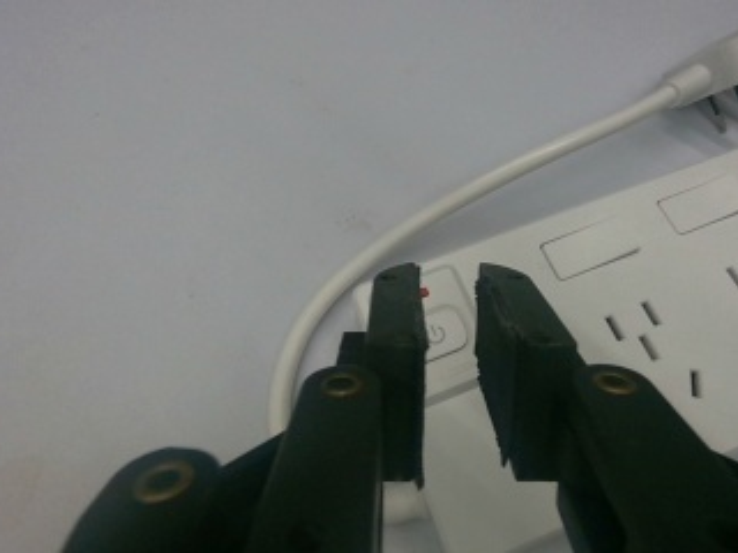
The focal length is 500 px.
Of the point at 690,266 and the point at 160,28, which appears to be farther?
the point at 160,28

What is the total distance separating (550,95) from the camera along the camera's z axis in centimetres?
21.2

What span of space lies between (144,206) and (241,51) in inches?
3.43

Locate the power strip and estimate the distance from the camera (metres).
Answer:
(725, 302), 0.145 metres

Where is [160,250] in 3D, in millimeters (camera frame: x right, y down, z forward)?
(-79, -10, 197)

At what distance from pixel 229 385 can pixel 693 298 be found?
5.99 inches

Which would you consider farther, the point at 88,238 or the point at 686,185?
the point at 88,238

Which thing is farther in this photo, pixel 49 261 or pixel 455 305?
pixel 49 261

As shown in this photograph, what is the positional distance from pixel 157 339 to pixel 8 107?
0.14 metres

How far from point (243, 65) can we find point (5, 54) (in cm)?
11.4

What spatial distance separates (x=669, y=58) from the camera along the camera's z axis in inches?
8.44

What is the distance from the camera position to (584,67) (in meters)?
0.22

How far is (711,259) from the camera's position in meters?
0.15

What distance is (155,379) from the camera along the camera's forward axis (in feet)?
0.58

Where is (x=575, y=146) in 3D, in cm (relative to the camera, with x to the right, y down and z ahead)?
(7.2, -4.6, 17.1)

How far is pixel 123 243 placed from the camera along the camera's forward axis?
200 millimetres

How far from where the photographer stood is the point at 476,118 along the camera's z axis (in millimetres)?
210

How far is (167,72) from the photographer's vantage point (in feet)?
0.77
